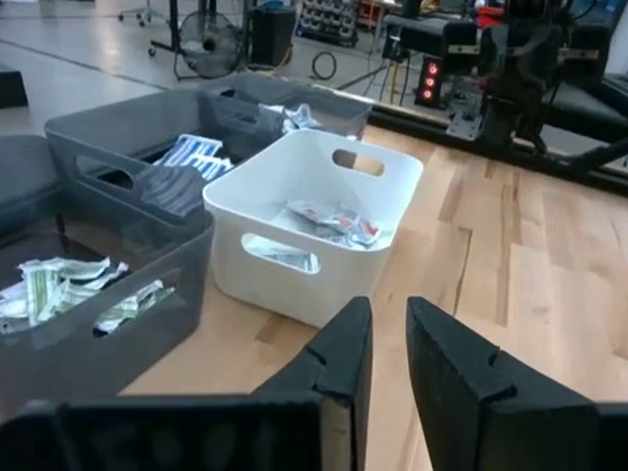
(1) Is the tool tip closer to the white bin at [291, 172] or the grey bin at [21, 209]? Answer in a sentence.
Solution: The answer is the white bin.
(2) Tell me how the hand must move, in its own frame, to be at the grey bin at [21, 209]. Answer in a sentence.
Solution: You'd move 261 mm left, 33 mm down and 207 mm forward.
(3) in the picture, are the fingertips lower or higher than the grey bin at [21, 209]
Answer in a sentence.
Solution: The fingertips are lower in the picture.
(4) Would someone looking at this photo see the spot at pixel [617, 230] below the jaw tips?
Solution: No.
